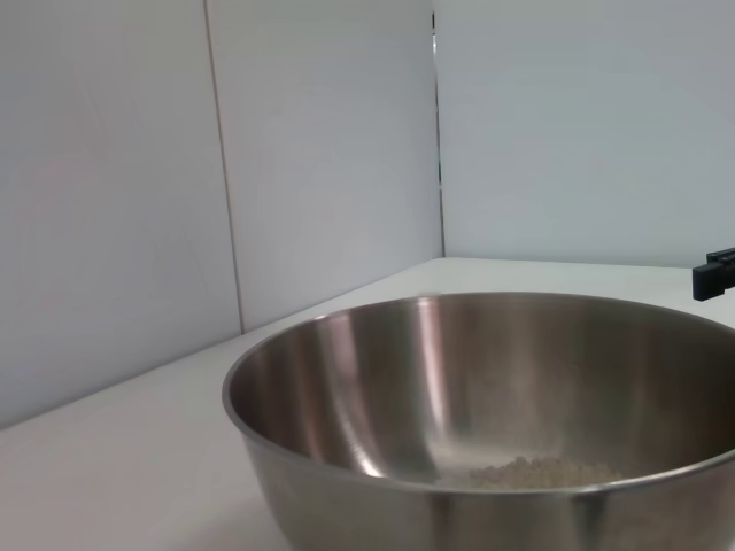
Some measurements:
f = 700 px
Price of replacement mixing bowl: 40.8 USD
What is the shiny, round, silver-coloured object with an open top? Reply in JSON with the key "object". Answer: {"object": "metal bowl"}
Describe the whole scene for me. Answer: A large metal bowl sits on a white surface, with a small heap of pale grains inside it. Plain, light-coloured panels stand behind it and to the left. A small black part pokes in from the right edge.
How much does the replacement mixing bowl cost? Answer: The replacement mixing bowl costs 40.8 USD.
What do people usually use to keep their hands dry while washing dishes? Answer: Rubber gloves
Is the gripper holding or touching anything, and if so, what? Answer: The gripper doesn't appear to be holding or touching anything.
Which one's nearer, the bowl seen at (494, 425) or the spot at pixel (705, 26)? Use a full sentence. Answer: Comparing how far the bowl seen at (494, 425) and the spot at pixel (705, 26) are from the camera, the nearer is the bowl seen at (494, 425).
